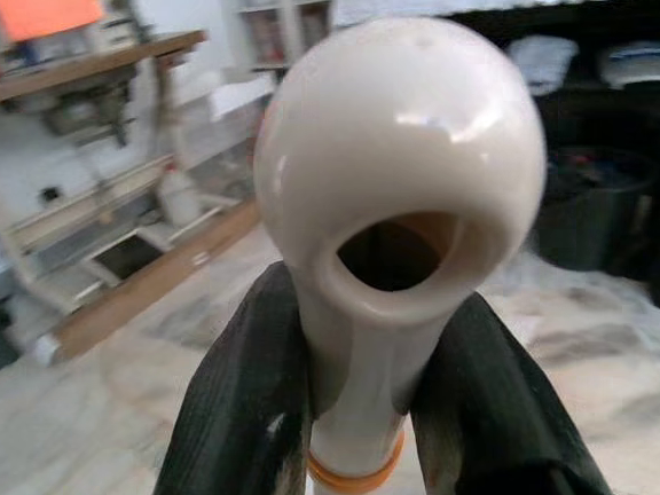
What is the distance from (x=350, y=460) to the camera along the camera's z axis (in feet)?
0.316

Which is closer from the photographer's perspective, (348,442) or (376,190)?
(376,190)

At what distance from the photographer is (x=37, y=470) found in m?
0.951

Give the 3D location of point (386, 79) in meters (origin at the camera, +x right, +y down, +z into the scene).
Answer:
(0.007, -0.020, 0.054)

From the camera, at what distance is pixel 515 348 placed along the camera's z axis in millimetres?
69

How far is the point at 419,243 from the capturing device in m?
0.062

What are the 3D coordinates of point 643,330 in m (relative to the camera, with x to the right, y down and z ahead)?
(0.687, 0.182, 1.031)

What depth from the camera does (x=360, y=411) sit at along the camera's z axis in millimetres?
78

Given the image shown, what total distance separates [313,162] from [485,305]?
0.129 ft

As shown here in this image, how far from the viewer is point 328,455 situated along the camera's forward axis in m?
0.096

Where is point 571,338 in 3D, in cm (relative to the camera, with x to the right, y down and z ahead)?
(53.3, 20.1, 103.8)

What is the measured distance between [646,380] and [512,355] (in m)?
1.091

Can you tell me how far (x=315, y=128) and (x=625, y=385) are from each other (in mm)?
1097

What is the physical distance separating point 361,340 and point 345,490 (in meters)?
0.058

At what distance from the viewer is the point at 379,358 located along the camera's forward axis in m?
0.065

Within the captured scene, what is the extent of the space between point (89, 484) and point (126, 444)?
93 millimetres

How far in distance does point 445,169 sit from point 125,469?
1.070 metres

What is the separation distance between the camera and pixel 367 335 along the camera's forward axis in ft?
0.201

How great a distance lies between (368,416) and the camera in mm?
80

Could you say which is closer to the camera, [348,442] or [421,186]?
[421,186]

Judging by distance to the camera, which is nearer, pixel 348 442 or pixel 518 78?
pixel 518 78
